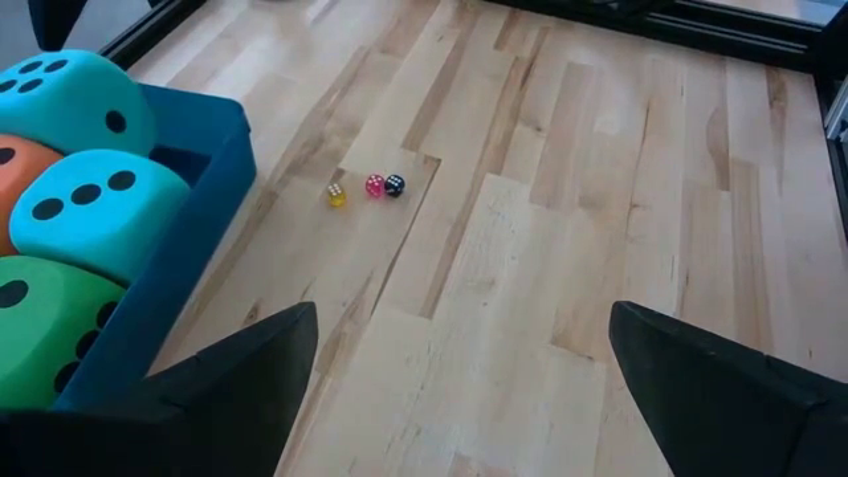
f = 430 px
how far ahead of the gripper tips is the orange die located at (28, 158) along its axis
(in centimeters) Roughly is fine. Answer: 19
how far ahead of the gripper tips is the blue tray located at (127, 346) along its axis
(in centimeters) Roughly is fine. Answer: 13
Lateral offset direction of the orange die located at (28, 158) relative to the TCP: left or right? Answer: left
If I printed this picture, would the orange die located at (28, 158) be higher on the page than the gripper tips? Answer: yes
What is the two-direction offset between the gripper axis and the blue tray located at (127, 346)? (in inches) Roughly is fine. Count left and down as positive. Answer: (8, 4)
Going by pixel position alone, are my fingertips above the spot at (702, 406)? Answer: yes
